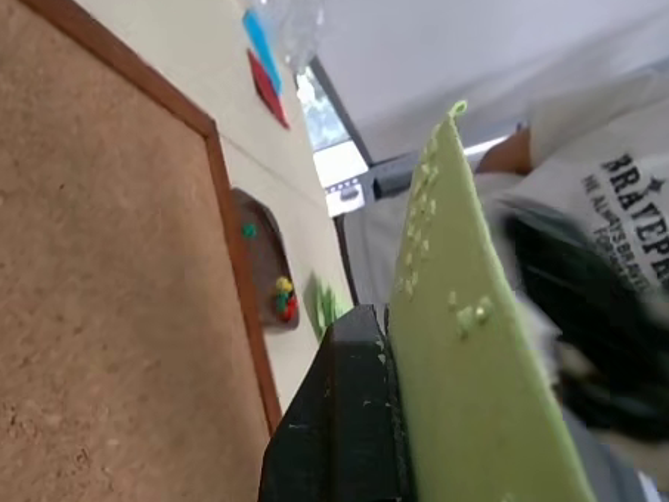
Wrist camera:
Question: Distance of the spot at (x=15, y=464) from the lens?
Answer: About 0.137m from the camera.

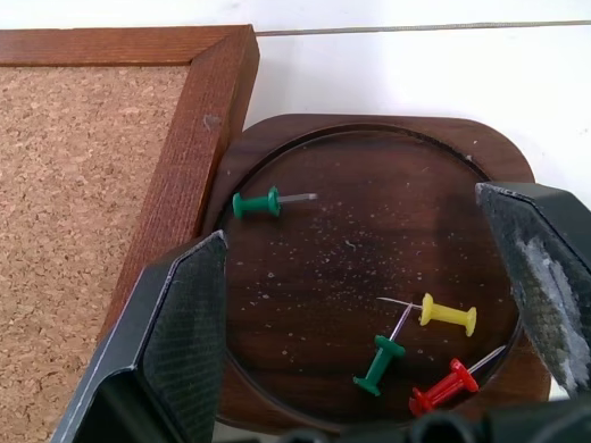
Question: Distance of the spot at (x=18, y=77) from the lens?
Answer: About 0.172m from the camera.

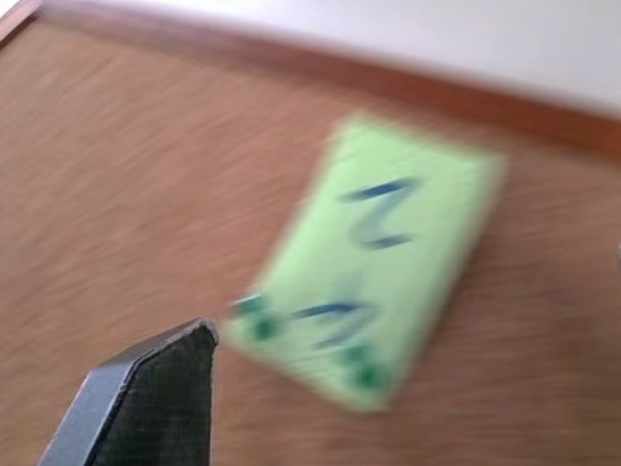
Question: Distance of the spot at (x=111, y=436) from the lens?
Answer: About 0.069m from the camera.

